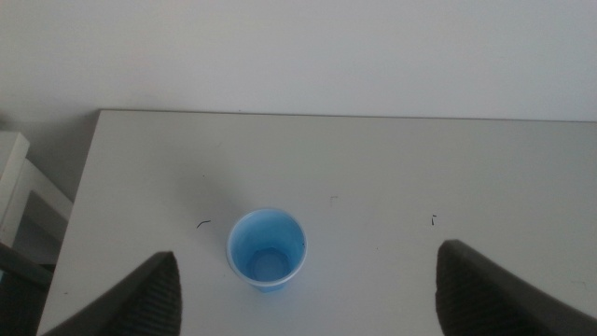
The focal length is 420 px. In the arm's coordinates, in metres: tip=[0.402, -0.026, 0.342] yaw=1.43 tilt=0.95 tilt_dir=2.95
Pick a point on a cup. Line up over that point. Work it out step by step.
Cup: at (268, 246)
Where the gripper would land: below the picture
Gap right in the picture ≈ -0.021 m
Gap up in the picture ≈ 0.135 m
Picture right, in the arm's axes = (cos(yaw), sin(yaw)) = (cos(1.43), sin(1.43)) = (0.140, 0.990)
Picture up, in the arm's axes = (-sin(yaw), cos(yaw)) = (-0.990, 0.140)
Move = gap right · picture right + gap up · picture up = -0.021 · (0.140, 0.990) + 0.135 · (-0.990, 0.140) = (-0.137, -0.002) m
Target = tip + move = (0.402, -0.026) + (-0.137, -0.002) = (0.265, -0.028) m
Length of the move = √((-0.137)² + (-0.002)²) = 0.137 m
Lined up to begin with (within 0.02 m)? 0.137 ≥ 0.02, so no
